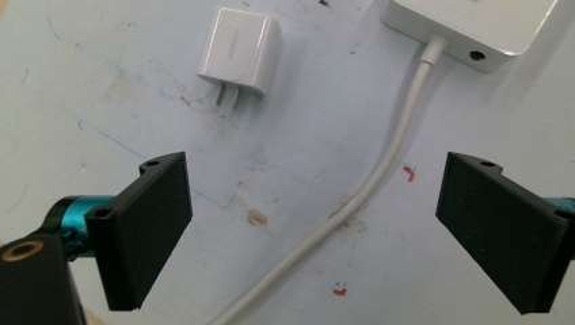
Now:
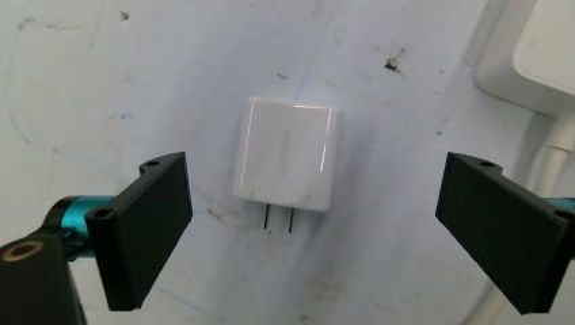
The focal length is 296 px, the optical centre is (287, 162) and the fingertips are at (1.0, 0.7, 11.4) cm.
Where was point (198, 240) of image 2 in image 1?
[171, 119]
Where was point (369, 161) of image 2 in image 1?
[300, 70]
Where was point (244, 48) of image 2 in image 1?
out of view
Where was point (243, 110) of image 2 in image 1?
[212, 14]
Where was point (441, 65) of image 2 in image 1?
[359, 4]
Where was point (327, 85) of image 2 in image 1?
[277, 12]
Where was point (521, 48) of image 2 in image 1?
out of view
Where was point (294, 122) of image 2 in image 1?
[242, 24]
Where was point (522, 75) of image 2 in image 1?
[396, 2]
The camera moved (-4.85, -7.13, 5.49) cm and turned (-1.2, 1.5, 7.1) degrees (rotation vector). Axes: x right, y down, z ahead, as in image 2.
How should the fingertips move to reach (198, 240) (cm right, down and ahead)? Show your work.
Match in image 1: (171, 119)
Lens distortion: small
Without the rotation = (171, 119) rotated by (1.2, -1.5, -7.1) degrees = (157, 128)
Shift in y = 128 − 240 = -112 px
Pixels from centre = 128 − 162 = -34 px
Depth = (focal length × move down − pixels from centre × move ahead) ÷ shift = (296 × (-7.13) − (-34) × 5.49) ÷ (-112) = (-2110.48 − (-186.66)) ÷ (-112) = -1923.82 ÷ (-112) = 17.2 cm
Right of the camera = (x − centre x) × depth ÷ focal length = (198 − 287) × 17.2 ÷ 296 = -5.2 cm
Down from the camera = (y − centre y) × depth ÷ focal length = (240 − 162) × 17.2 ÷ 296 = 4.5 cm
From the fingertips = (right, down, depth) − fingertips = (-5.2, 4.5, 17.2) − (1.0, 0.7, 11.4) = (-6.2, 3.8, 5.8) cm
Between the fingers? no
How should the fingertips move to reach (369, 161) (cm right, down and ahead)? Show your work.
Match in image 1: (300, 70)
Lens distortion: small
Without the rotation = (300, 70) rotated by (1.2, -1.5, -7.1) degrees = (280, 63)
Shift in y = 63 − 161 = -98 px
Pixels from centre = 63 − 162 = -99 px
Depth = (focal length × move down − pixels from centre × move ahead) ÷ shift = (296 × (-7.13) − (-99) × 5.49) ÷ (-98) = (-2110.48 − (-543.51)) ÷ (-98) = -1566.97 ÷ (-98) = 16.0 cm
Right of the camera = (x − centre x) × depth ÷ focal length = (369 − 287) × 16.0 ÷ 296 = 4.4 cm
Down from the camera = (y − centre y) × depth ÷ focal length = (161 − 162) × 16.0 ÷ 296 = -0.1 cm
From the fingertips = (right, down, depth) − fingertips = (4.4, -0.1, 16.0) − (1.0, 0.7, 11.4) = (3.4, -0.8, 4.6) cm
Between the fingers? no
